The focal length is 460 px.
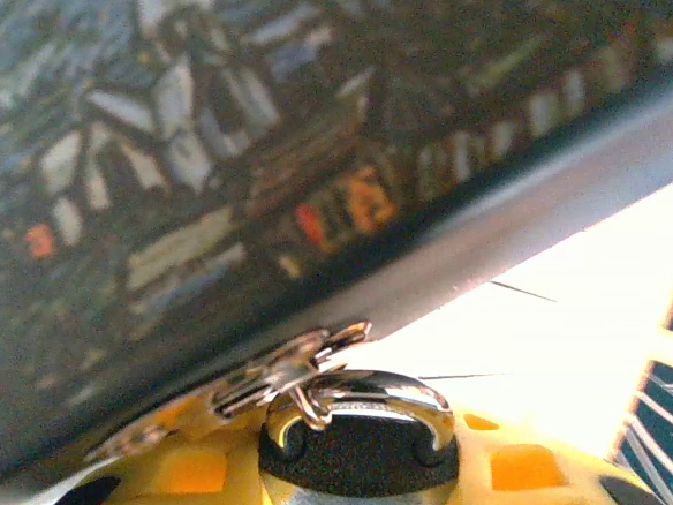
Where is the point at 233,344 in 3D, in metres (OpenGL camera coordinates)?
(-0.014, -0.012, -0.060)

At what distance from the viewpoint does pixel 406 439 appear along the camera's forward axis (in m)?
0.069

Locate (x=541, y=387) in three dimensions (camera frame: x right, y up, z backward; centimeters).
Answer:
(29.5, -19.5, -64.5)

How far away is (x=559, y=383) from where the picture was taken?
634 millimetres

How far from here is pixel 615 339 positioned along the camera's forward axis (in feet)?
1.970

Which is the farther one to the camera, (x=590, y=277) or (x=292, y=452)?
(x=590, y=277)

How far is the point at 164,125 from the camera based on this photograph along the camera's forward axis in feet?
0.202

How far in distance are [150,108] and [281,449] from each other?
0.052 m

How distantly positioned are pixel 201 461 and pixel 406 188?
0.051 metres

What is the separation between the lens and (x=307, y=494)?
7.0 centimetres

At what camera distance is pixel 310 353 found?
0.064m

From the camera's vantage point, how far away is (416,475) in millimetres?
66

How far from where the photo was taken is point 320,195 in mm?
59

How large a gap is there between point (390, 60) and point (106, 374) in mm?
55

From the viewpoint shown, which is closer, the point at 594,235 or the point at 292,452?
the point at 292,452

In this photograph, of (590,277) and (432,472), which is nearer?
(432,472)

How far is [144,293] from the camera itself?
2.39 inches

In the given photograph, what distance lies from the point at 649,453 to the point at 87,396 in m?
0.694

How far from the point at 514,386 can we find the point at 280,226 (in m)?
0.588

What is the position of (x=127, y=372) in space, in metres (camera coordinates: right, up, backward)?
(-0.028, -0.016, -0.060)
